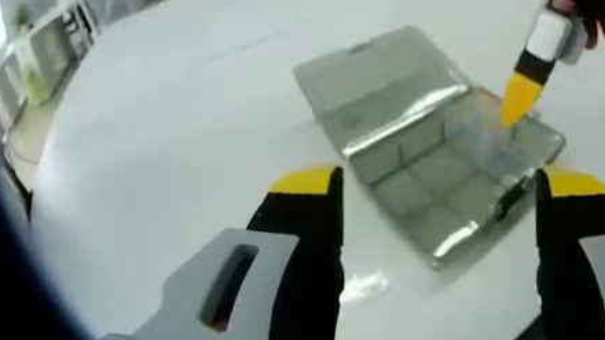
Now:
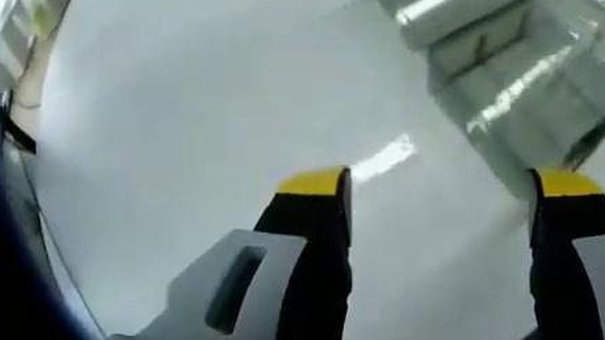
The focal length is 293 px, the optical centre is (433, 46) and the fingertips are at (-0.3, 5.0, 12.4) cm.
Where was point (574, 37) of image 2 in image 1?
[489, 136]
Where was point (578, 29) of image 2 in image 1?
[492, 128]
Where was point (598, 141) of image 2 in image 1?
[516, 221]
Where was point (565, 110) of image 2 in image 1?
[481, 198]
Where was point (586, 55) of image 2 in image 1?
[500, 149]
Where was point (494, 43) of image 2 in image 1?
[416, 149]
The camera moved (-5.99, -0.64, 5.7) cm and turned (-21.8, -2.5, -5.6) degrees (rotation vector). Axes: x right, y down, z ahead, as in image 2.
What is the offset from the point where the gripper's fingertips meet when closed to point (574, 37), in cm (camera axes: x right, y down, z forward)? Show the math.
Same point in image 1: (489, 136)
Lens distortion: too large to triangulate
Depth ≈ 22.4 cm
Right of the camera ≈ 11.7 cm
Down from the camera ≈ -0.7 cm
Offset = (right, down, depth) - fingertips = (11.7, -0.7, 22.4) - (-0.3, 5.0, 12.4) = (12.0, -5.7, 10.0) cm
Is that point where the fingertips would close? no
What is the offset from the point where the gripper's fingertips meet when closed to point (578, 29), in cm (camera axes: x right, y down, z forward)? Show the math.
Same point in image 1: (492, 128)
Lens distortion: too large to triangulate
Depth ≈ 22.7 cm
Right of the camera ≈ 12.2 cm
Down from the camera ≈ -1.4 cm
Offset = (right, down, depth) - fingertips = (12.2, -1.4, 22.7) - (-0.3, 5.0, 12.4) = (12.5, -6.4, 10.3) cm
Is that point where the fingertips would close? no
